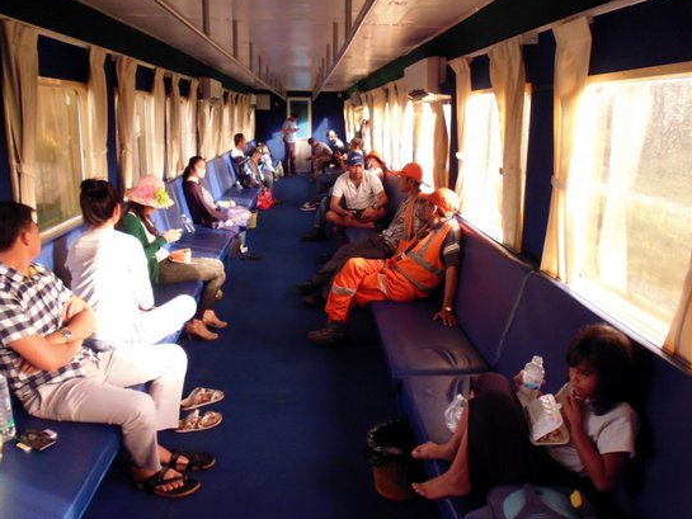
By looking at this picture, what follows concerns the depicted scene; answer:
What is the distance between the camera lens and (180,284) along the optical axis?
17.3 ft

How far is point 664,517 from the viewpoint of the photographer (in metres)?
2.07

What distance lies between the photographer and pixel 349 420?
4.09 metres

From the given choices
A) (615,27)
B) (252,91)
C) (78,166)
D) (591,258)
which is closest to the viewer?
(615,27)

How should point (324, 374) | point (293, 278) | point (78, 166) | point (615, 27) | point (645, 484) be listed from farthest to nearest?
point (293, 278)
point (78, 166)
point (324, 374)
point (615, 27)
point (645, 484)

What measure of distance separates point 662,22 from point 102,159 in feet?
16.8

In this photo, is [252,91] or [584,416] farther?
[252,91]

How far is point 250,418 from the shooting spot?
410 cm

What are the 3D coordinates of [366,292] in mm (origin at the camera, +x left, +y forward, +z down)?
(-177, 5127, 287)

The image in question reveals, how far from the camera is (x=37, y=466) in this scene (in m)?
2.57

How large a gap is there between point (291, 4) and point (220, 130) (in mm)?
9142

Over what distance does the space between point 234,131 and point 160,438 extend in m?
14.7

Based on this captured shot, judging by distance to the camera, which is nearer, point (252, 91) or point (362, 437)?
point (362, 437)

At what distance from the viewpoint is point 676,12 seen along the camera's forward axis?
255cm

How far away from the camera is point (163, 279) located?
528 cm

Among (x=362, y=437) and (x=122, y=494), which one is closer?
(x=122, y=494)

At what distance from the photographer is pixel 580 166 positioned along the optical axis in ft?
11.3

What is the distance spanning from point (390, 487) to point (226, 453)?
108cm

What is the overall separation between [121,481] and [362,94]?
1359 centimetres

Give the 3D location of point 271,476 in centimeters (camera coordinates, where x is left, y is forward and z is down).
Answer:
(44, 344, 127)

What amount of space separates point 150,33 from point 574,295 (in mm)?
6778

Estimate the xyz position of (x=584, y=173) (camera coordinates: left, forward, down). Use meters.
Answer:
(-1.41, 3.49, -0.51)

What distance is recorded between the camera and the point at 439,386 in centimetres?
347
